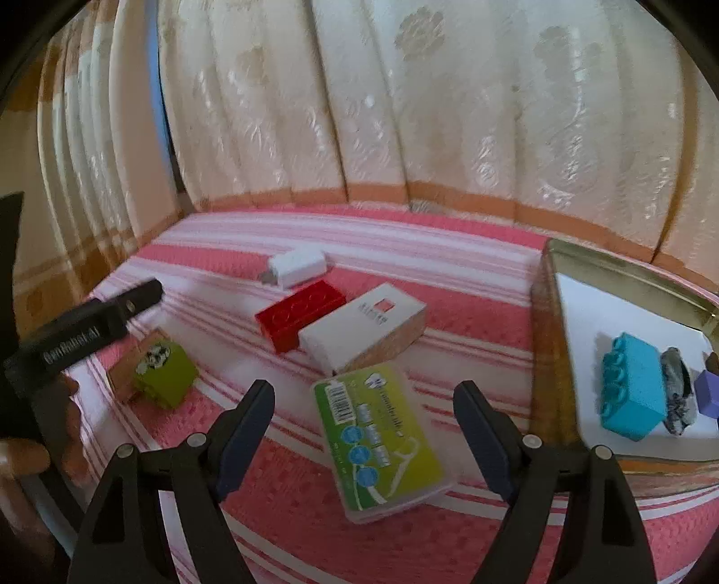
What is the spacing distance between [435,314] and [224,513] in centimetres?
19.9

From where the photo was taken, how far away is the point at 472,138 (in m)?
0.27

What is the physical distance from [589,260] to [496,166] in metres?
0.17

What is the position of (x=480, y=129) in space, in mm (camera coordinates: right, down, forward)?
(142, -217, 259)

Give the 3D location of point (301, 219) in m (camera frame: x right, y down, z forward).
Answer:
(-0.090, -0.133, 0.385)

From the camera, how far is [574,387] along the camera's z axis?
0.09 meters

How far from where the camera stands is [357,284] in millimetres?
249

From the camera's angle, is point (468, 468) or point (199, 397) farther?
point (199, 397)

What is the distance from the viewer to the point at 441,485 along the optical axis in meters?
0.10

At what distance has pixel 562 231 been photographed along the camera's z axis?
11.98 inches

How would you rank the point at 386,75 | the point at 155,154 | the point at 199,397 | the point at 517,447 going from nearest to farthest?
the point at 517,447
the point at 199,397
the point at 386,75
the point at 155,154

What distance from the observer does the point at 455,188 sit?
0.34m

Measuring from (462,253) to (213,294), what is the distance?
266 millimetres

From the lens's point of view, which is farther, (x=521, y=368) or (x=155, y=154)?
(x=155, y=154)

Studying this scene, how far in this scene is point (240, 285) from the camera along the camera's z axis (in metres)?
0.26

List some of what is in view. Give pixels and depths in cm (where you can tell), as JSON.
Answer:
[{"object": "gold tin", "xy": [551, 324], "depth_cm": 14.0}, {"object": "teal brick", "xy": [632, 398]}, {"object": "white box", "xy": [362, 330], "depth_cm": 16.9}, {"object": "white charger", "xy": [299, 266], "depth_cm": 24.3}, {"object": "red brick", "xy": [301, 315], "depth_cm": 19.3}, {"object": "green floss-pick case", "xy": [380, 443], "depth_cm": 11.3}]

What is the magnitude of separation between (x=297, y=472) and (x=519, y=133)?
404 millimetres

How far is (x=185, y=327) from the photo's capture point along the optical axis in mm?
221
